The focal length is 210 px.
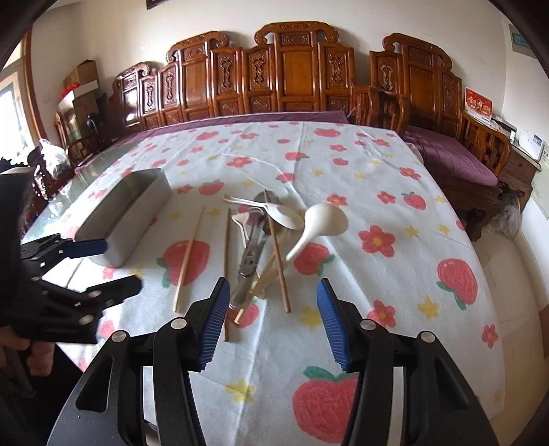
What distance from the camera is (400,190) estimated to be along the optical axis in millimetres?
344

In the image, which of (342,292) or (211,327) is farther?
(342,292)

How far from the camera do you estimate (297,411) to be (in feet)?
0.442

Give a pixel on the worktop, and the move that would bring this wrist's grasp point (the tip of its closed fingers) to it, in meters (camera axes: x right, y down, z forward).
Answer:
[395,274], offset (0.148, 0.017, 0.096)

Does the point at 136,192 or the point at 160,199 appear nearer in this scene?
the point at 160,199

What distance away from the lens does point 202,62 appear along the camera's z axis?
3.448ft

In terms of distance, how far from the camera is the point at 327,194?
1.134 feet

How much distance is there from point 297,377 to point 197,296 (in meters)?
0.142

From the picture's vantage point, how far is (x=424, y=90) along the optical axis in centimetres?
84.9

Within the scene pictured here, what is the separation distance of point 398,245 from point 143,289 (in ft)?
1.149

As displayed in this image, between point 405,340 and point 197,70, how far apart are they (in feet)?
5.464

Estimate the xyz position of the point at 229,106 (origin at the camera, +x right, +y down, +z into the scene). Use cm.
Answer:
(-29.7, -83.7, 121.6)

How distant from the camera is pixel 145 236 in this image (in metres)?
0.307

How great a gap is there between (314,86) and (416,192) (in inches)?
42.15

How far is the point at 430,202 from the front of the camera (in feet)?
1.030

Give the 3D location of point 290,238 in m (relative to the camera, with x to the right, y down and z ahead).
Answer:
(0.023, 0.009, 0.282)

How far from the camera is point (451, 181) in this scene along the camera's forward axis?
64.5cm

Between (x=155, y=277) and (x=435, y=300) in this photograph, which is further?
(x=155, y=277)
